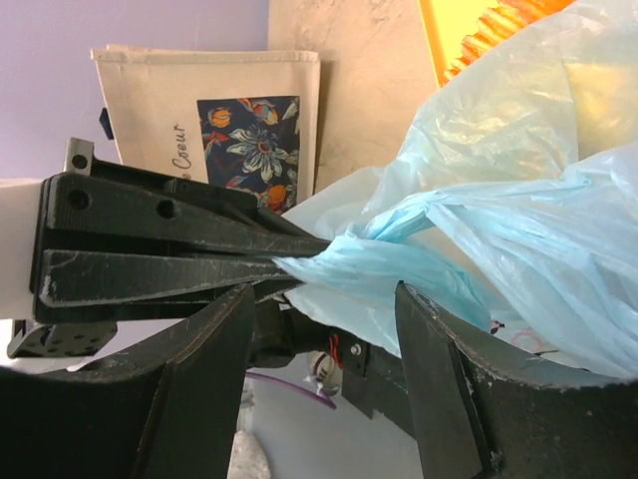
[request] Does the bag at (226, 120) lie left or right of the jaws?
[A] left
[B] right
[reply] A
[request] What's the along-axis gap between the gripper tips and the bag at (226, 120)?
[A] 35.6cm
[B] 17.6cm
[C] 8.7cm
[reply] A
